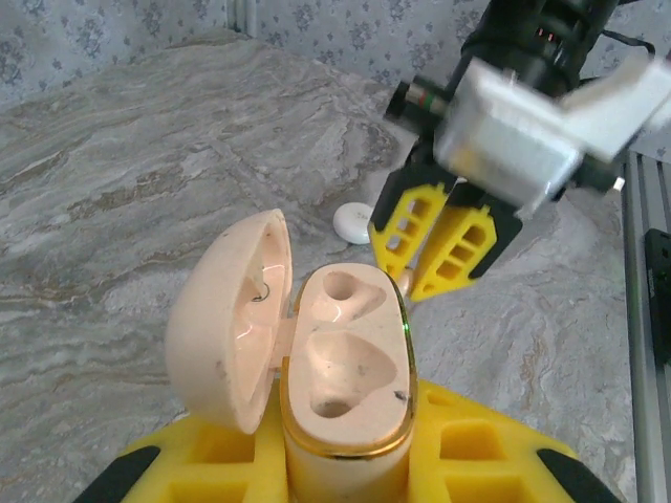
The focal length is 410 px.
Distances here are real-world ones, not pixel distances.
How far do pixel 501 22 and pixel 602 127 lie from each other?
0.098 meters

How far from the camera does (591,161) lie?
0.423 ft

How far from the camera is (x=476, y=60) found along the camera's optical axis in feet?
0.648

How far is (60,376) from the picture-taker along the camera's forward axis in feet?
0.907

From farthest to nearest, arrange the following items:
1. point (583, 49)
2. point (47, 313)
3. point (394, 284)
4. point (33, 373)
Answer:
point (47, 313) > point (33, 373) > point (583, 49) > point (394, 284)

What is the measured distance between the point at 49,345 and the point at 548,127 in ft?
1.097

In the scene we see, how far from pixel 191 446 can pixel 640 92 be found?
146 millimetres

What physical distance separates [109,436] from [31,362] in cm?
8.2

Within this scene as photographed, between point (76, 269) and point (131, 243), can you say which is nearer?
point (76, 269)

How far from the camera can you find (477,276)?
21.3 centimetres

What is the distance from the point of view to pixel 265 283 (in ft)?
0.279

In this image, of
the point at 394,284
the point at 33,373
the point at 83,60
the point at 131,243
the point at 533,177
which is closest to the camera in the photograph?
the point at 394,284

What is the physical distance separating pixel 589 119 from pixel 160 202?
379mm

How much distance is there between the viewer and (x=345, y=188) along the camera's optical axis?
1.527ft

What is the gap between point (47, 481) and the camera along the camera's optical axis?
23.5 centimetres

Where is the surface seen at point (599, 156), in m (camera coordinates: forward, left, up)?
(0.129, -0.082, 0.030)

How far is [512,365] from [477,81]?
0.274m

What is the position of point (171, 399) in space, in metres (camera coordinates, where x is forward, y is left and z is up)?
(0.278, 0.115, -0.100)

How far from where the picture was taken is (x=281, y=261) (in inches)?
3.71

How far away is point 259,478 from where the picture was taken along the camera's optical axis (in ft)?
0.183

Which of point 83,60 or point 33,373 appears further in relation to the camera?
point 83,60

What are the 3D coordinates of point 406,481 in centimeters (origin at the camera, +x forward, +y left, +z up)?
(6.2, -1.0, -3.5)
